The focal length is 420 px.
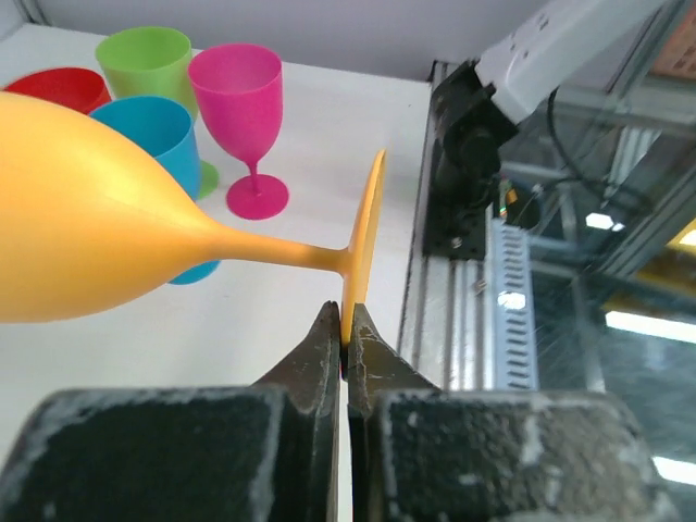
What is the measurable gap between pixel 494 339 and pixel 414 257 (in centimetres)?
12.0

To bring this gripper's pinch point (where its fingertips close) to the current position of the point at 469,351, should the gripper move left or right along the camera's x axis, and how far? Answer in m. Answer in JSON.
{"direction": "right", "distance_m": 0.114}

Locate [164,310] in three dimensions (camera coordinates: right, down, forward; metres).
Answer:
(-0.183, 0.048, 0.413)

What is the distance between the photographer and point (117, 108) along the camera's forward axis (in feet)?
1.112

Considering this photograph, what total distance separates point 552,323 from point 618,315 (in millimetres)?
73

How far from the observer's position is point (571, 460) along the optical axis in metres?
0.031

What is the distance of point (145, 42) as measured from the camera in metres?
0.418

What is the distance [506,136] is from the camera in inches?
16.16

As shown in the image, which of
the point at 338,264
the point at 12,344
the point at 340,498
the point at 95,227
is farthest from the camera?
the point at 12,344

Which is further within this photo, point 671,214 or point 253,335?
point 671,214

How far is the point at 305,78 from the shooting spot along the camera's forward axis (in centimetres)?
66.9

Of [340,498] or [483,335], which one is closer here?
[340,498]

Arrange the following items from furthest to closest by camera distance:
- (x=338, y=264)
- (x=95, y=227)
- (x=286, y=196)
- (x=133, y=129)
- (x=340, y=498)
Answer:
(x=286, y=196) → (x=133, y=129) → (x=340, y=498) → (x=338, y=264) → (x=95, y=227)

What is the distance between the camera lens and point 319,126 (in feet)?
1.956

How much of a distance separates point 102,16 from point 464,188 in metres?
0.721

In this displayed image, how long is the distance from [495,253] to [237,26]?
0.580 metres

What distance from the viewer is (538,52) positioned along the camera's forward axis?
0.356 metres

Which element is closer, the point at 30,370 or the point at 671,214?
the point at 30,370

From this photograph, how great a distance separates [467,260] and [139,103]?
349 mm

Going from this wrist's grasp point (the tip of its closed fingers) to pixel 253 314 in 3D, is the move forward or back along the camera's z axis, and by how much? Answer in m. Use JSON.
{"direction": "forward", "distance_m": 0.266}

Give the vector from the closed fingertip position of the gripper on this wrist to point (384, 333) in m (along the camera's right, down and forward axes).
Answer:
(0.034, 0.051, 0.261)

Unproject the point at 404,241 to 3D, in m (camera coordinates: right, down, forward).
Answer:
(0.060, -0.022, 0.480)

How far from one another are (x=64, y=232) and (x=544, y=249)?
47.4 cm

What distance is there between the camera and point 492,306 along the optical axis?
1.422ft

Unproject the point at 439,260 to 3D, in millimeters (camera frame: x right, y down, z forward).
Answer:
(97, -2, 466)

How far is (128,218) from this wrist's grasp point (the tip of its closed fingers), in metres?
0.075

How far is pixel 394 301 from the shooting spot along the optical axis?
1.418 feet
